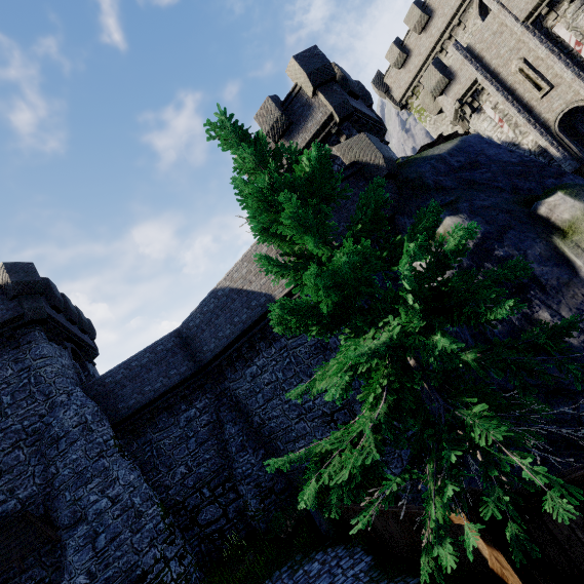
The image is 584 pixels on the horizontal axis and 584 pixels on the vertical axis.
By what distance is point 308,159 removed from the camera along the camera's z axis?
6675mm

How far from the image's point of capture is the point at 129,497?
13.9m

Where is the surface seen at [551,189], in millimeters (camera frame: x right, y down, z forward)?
(7389, -2944, 9470)

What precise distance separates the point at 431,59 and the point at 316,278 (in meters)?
30.9

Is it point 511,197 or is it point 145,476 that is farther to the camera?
point 145,476

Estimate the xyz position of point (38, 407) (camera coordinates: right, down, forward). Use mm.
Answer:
(-11373, 5172, 14599)

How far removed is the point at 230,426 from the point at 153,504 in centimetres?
446

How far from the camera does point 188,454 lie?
17.1m

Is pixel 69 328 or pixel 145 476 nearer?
pixel 145 476

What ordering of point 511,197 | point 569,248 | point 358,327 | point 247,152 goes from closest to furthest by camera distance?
point 358,327, point 247,152, point 569,248, point 511,197

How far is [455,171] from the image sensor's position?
12289 mm

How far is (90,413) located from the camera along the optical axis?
15.1 m

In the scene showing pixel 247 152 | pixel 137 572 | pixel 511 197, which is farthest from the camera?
pixel 137 572

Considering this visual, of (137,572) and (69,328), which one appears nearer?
(137,572)

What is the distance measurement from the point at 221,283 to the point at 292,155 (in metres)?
9.08

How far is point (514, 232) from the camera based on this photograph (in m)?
9.43

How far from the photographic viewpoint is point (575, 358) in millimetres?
7620

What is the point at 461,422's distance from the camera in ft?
17.2

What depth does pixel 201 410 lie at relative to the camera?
17.6 meters

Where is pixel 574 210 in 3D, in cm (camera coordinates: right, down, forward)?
(752, -218, 891)

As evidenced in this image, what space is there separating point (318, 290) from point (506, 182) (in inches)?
375

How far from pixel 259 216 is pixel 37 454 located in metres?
15.1

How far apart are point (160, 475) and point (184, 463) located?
50.4 inches
